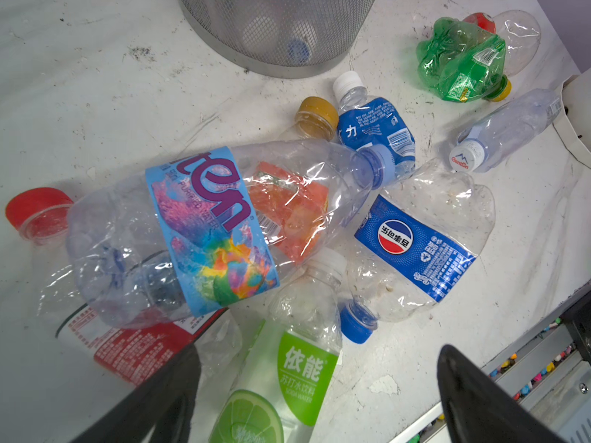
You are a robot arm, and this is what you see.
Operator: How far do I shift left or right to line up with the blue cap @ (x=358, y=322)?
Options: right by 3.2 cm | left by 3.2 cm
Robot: right by 3.2 cm
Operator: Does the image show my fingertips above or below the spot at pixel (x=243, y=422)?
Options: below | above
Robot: above
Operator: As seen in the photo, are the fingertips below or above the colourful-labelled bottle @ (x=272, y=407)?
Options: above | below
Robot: above
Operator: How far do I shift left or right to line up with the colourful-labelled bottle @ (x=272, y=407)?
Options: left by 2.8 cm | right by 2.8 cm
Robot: left by 2.8 cm
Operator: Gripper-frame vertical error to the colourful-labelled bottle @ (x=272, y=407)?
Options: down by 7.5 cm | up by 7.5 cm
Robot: down by 7.5 cm
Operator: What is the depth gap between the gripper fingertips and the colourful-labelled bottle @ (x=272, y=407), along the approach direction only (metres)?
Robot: 0.025 m.
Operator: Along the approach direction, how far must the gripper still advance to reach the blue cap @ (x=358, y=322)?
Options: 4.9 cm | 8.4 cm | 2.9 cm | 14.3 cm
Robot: 8.4 cm
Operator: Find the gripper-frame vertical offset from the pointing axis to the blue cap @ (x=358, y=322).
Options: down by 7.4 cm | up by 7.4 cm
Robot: down by 7.4 cm
